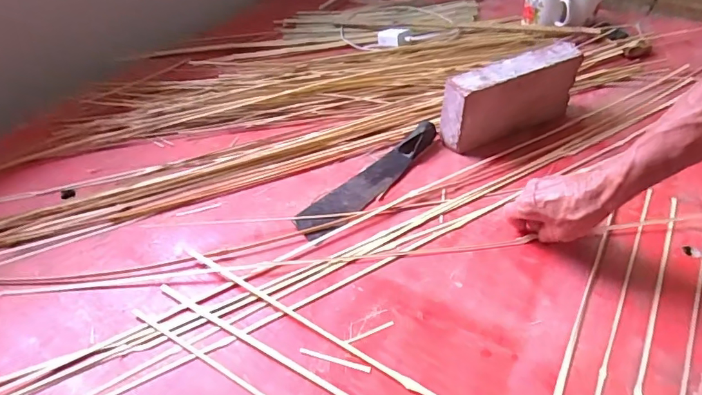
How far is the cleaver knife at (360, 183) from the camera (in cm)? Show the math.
Opposite edges: (298, 229), (435, 127)
Real span across the view ≈ 24.4 cm
Span in the image = √((435 - 298)² + (229 - 127)²) = 171 px
Focal length ≈ 470 px
Distance = focal length × real span / span in the image = 470 × 24.4 / 171 = 67.1 cm
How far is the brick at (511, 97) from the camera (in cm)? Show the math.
Opposite edges: (439, 121), (576, 74)
Real span across the view ≈ 22.2 cm
Span in the image = √((576 - 439)² + (121 - 74)²) = 145 px
Distance = focal length × real span / span in the image = 470 × 22.2 / 145 = 72.0 cm
